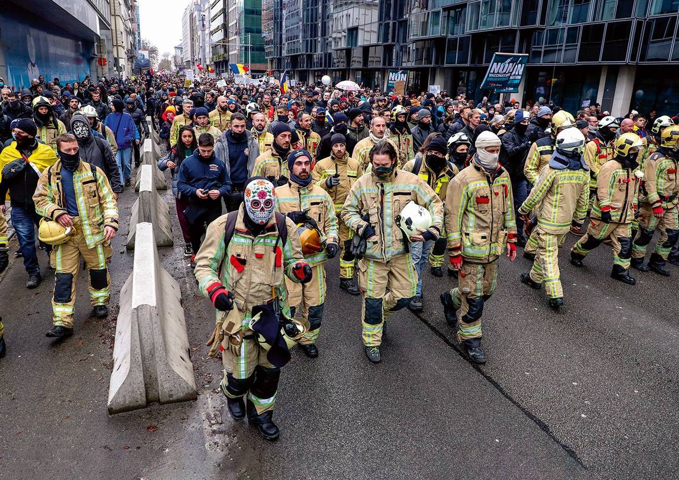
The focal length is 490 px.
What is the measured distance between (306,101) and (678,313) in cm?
1261

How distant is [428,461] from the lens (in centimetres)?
361

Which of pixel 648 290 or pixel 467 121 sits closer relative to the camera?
pixel 648 290

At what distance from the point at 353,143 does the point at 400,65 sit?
3923 centimetres

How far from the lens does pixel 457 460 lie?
3623mm

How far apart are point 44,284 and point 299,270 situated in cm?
480

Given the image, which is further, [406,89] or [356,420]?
[406,89]

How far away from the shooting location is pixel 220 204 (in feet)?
23.2

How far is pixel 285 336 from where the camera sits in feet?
12.2

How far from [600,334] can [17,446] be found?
5774 mm

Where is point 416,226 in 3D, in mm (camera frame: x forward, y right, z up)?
(4430, 688, 122)

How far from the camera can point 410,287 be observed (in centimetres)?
480

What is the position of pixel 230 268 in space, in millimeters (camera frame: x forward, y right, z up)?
(3570, -791, -207)

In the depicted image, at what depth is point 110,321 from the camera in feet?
18.6

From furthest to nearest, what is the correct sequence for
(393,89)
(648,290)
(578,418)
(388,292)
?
(393,89), (648,290), (388,292), (578,418)

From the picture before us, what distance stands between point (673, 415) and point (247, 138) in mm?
6384

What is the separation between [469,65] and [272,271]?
1321 inches

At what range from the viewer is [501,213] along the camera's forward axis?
4965 mm

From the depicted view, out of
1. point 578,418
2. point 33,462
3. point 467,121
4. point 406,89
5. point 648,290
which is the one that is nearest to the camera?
point 33,462

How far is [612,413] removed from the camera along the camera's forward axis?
424cm

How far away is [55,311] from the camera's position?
520cm

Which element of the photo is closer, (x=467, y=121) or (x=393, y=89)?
(x=467, y=121)

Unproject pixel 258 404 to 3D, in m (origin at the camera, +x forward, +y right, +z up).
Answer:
(3.76, -0.61, -1.25)
